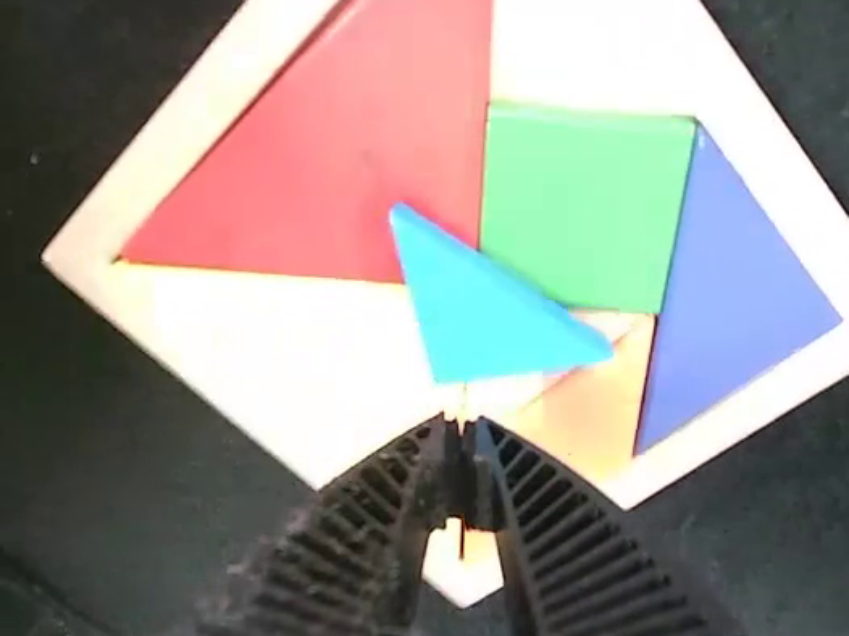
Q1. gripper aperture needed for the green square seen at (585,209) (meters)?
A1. About 0.036 meters.

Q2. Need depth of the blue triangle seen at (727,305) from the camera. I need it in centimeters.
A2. About 14.3 centimeters.

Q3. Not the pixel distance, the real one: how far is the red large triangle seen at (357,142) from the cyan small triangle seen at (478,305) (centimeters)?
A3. About 3.6 centimeters.

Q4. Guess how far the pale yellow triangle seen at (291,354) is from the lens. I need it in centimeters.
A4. About 15.2 centimeters.

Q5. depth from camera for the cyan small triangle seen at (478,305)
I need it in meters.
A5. About 0.135 meters.

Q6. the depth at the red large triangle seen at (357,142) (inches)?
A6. About 5.1 inches.

